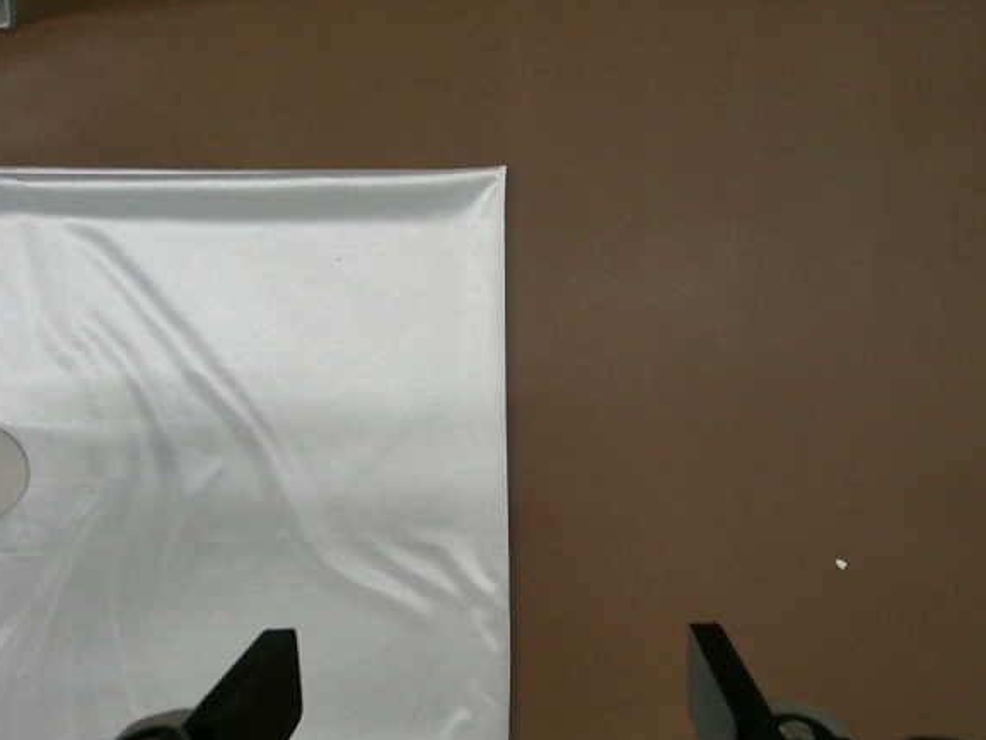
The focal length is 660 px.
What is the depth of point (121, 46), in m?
0.575
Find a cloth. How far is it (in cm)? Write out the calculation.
Pixel: (249, 365)
Edges: (29, 485), (505, 485)
Apparent size = 505 - 29 = 476 px
True size ≈ 43.8 cm
Depth = focal length · true size / apparent size = 660 · 43.8 / 476 = 60.7 cm
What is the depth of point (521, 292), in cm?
58.4
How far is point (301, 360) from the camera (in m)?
0.589
